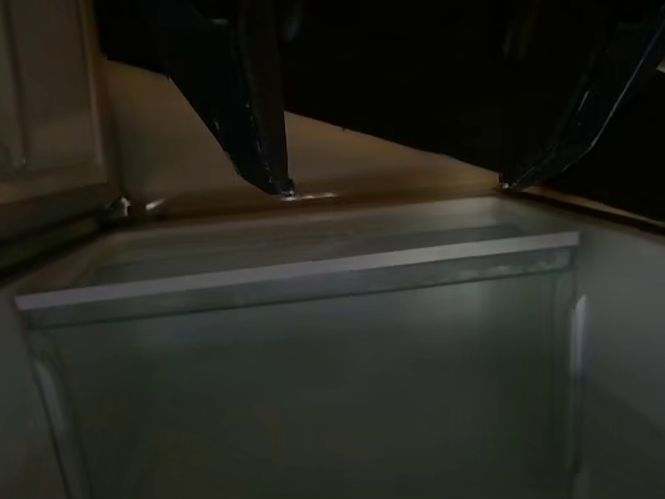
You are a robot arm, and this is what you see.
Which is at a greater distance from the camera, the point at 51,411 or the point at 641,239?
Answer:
The point at 51,411
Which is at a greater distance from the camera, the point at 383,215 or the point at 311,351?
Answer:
The point at 383,215
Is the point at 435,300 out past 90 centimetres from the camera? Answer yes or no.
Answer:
No
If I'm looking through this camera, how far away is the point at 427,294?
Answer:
42.9 centimetres
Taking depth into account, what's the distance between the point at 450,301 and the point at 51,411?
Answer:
34.0 centimetres
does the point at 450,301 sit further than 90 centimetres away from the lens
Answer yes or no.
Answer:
No
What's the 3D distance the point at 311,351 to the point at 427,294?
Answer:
11.0 centimetres
